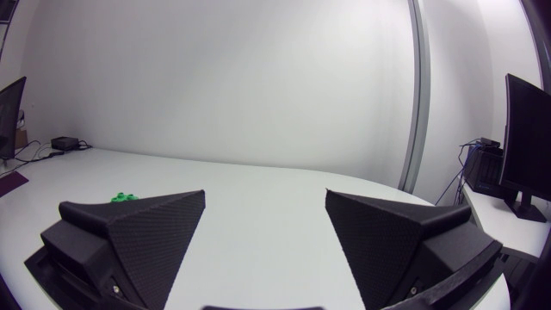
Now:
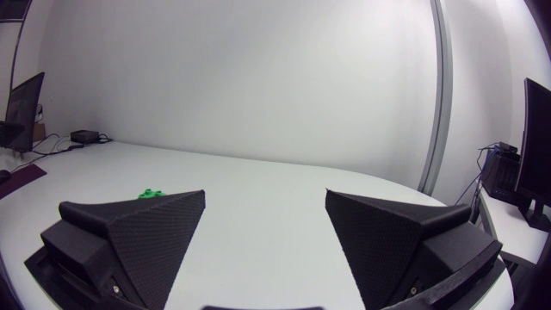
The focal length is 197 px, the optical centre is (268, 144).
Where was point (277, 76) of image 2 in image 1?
[253, 79]
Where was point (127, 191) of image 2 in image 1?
[108, 197]
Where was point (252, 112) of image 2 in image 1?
[229, 116]
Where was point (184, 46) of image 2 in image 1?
[162, 51]
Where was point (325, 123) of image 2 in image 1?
[301, 125]
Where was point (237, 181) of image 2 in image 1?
[215, 185]
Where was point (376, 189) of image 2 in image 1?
[355, 188]
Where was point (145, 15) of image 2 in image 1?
[125, 20]
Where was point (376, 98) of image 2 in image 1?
[353, 99]
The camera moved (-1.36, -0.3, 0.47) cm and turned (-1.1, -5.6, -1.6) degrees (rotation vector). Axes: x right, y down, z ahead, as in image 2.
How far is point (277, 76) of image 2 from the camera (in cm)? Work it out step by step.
Match in image 1: (253, 79)
Lens distortion: small
Corrected for the turn = (253, 79) rotated by (1.1, 5.6, 1.6) degrees = (274, 75)
Disparity in x = 274 - 277 = -3 px, too small to triangulate
Depth by eye ≈ 72.8 cm
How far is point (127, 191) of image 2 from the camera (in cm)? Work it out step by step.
Match in image 1: (108, 197)
Lens distortion: too large to triangulate
Depth by eye ≈ 42.1 cm
